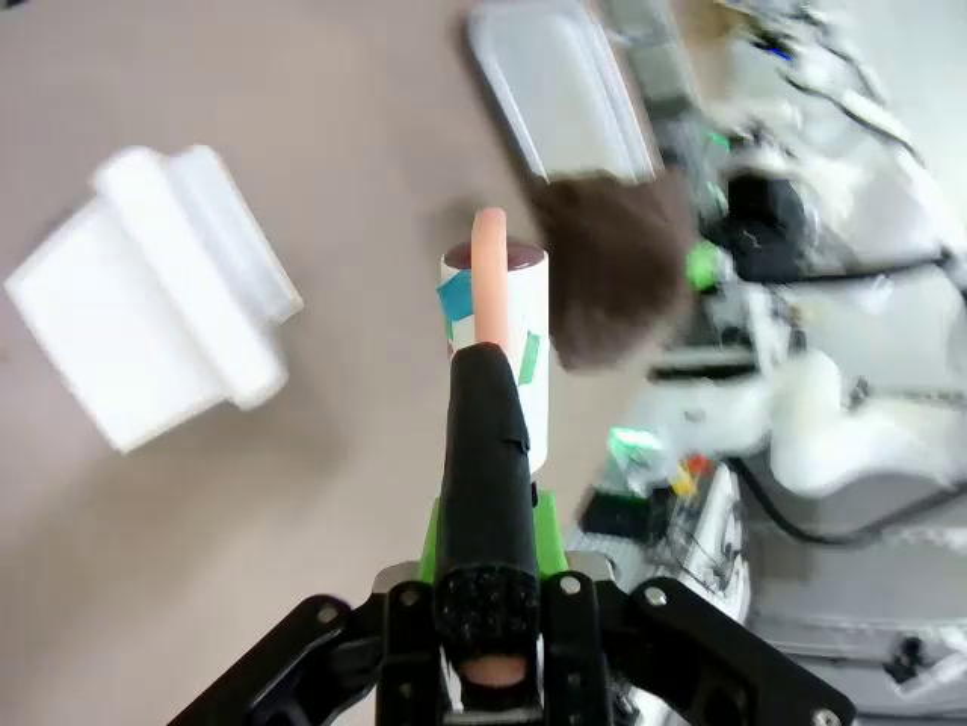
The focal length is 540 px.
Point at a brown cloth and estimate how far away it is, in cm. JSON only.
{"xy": [620, 238], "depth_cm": 35.9}
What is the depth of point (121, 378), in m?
0.214
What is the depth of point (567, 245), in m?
0.386
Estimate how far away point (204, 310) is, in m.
0.191
